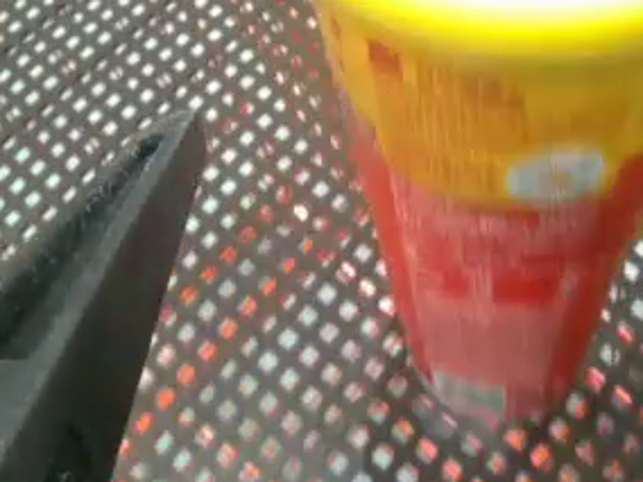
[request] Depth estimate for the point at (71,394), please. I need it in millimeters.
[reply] About 90 millimeters.
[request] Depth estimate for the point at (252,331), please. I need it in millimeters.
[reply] About 304 millimeters.
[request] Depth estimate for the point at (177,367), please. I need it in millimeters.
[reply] About 300 millimeters.
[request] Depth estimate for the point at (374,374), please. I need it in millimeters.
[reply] About 291 millimeters.
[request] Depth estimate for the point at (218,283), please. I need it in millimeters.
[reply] About 309 millimeters.
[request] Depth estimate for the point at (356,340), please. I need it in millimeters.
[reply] About 299 millimeters.
